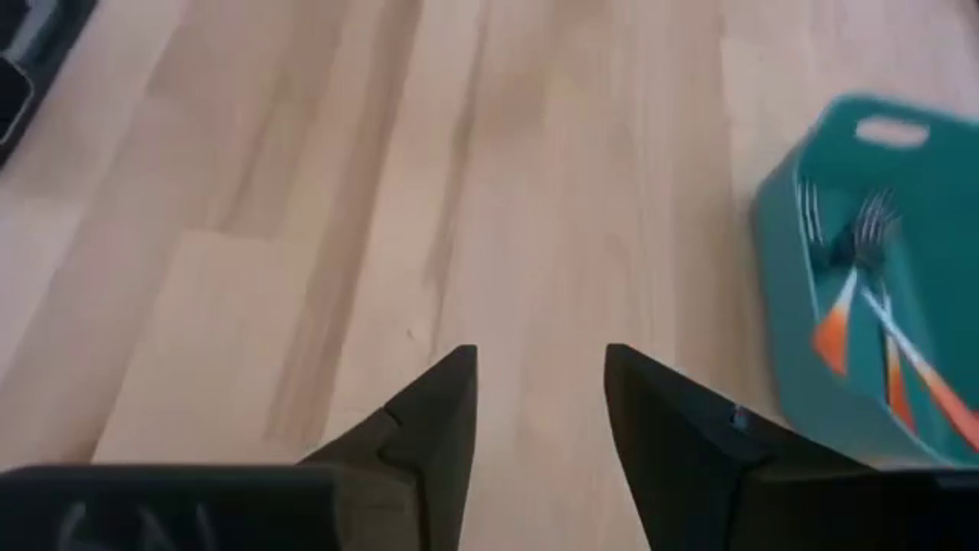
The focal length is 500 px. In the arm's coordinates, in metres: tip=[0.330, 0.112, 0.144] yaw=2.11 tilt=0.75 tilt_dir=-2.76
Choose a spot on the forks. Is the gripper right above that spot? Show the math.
Forks: pixel (900, 335)
Where the gripper would land: (471, 427)
Gap right in the image ≈ 0.264 m
Gap up in the image ≈ 0.057 m
Image right, in the arm's axes = (cos(yaw), sin(yaw)) = (cos(2.11), sin(2.11)) = (-0.513, 0.858)
Image up, in the arm's axes = (-sin(yaw), cos(yaw)) = (-0.858, -0.513)
Move = gap right × image right + gap up × image up = 0.264 × (-0.513, 0.858) + 0.057 × (-0.858, -0.513) = (-0.184, 0.197) m
Target = tip + move = (0.330, 0.112) + (-0.184, 0.197) = (0.146, 0.309) m
Length of the move = √((-0.184)² + 0.197²) = 0.270 m
Lined up (within 0.02 m)? 0.270 ≥ 0.02, so no
